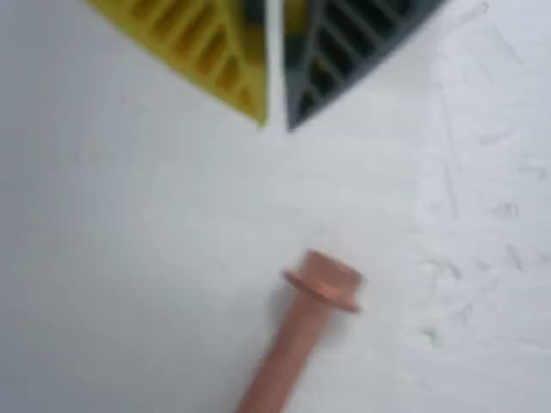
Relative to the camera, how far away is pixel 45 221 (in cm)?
23.3

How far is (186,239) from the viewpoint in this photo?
22.3 cm

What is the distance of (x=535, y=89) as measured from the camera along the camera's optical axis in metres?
0.209

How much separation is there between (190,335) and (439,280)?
139mm

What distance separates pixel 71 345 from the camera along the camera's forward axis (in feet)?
0.740

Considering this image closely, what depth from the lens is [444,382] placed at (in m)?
0.202

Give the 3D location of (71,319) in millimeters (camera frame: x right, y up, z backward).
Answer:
(-118, -65, -227)

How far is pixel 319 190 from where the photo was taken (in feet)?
0.713

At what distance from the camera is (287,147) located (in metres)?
0.221

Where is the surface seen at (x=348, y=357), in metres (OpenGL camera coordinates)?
(0.039, -0.080, -0.209)

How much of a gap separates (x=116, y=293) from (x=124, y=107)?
110 millimetres

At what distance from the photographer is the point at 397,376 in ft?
0.673

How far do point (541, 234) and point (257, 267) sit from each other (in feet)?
0.493

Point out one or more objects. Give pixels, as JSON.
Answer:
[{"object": "copper-coloured flanged bolt", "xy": [320, 287]}]

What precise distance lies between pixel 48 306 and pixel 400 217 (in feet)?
0.683
